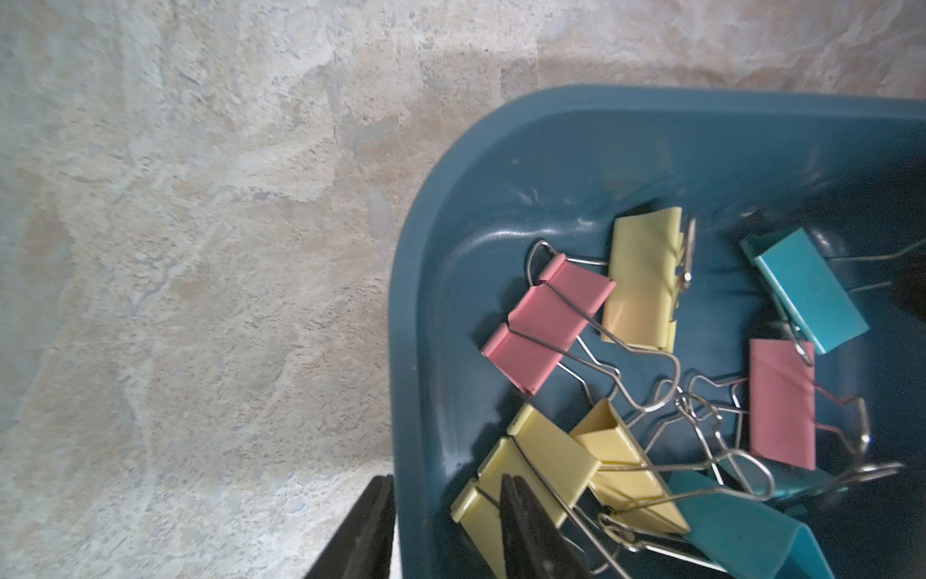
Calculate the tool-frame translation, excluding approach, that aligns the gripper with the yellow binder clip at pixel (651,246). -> right by 7.5 cm, up by 4.7 cm
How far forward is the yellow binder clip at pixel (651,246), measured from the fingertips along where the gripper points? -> about 5.6 cm
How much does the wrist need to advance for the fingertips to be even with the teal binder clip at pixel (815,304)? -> about 6.3 cm
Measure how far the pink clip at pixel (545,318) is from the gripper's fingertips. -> about 6.3 cm
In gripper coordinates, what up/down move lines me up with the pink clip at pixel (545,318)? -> up by 2.2 cm
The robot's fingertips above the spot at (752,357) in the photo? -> no
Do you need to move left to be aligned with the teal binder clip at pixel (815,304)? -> no
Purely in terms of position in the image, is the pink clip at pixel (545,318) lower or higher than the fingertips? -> higher
